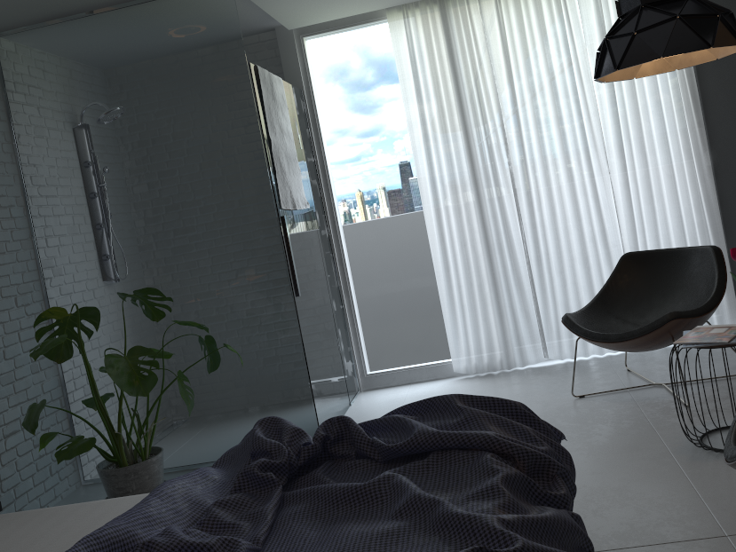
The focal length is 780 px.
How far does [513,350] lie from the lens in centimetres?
521

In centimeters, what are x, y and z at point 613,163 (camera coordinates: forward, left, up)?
(497, -158, 72)

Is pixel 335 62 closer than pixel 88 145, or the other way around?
pixel 88 145

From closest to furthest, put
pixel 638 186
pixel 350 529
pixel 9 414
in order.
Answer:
pixel 350 529 < pixel 9 414 < pixel 638 186

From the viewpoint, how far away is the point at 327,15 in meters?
4.90

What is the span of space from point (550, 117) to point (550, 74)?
0.90 feet

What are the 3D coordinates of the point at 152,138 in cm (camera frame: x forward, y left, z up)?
(423, 116, 74)

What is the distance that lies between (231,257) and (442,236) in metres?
1.52

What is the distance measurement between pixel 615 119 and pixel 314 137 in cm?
198

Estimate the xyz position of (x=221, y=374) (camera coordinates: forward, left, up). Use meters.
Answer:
(4.31, 0.79, -0.53)

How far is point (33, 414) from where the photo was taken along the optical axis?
11.3ft

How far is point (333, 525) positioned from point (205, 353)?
2334 millimetres

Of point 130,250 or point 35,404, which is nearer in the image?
point 35,404

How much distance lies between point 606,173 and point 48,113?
11.0 ft

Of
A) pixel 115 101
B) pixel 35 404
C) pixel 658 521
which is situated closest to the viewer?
pixel 658 521

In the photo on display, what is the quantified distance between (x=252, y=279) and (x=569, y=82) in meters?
2.41

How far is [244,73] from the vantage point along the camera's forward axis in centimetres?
411

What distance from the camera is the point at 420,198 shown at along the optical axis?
529 cm

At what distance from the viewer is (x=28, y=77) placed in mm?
4297

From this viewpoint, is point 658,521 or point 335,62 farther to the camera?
point 335,62

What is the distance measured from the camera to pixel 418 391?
16.8ft

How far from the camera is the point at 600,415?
3.91m

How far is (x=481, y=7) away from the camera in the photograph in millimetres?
4969
